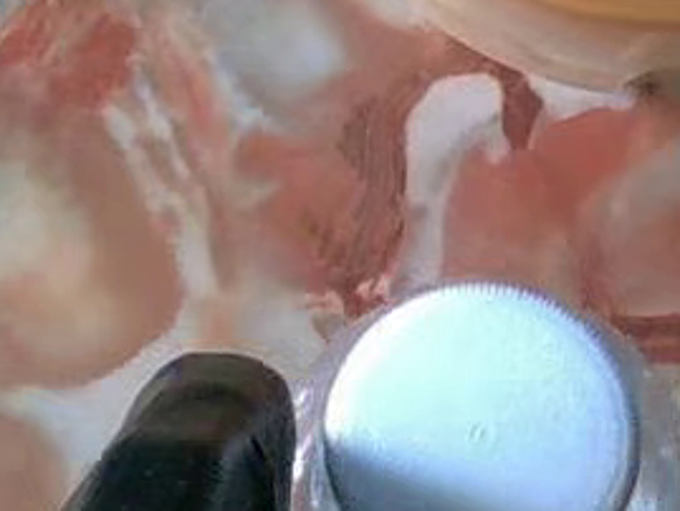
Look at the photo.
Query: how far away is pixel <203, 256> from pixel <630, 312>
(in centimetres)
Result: 9.9cm or so.
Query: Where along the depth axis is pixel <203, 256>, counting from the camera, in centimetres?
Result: Its depth is about 24.5cm.
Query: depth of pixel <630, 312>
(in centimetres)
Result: Estimated at 22.8cm.
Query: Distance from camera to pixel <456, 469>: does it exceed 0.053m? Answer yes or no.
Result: yes
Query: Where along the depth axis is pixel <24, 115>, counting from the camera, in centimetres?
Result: Looks like 26.1cm.
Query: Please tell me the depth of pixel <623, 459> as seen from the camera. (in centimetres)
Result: Close to 9.3cm.
